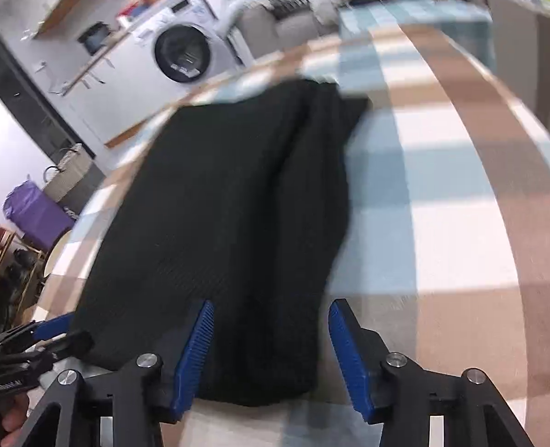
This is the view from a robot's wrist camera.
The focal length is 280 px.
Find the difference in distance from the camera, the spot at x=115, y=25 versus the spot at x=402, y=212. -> 67.1 inches.
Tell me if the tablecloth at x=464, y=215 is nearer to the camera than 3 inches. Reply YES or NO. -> NO.
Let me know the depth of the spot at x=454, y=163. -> 7.2 inches.
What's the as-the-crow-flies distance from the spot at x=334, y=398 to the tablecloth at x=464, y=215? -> 5.5 inches.
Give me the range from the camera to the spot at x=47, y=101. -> 84.5 inches.
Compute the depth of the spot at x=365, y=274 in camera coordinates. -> 6.3 inches.
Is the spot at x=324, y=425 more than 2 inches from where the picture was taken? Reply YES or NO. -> YES.
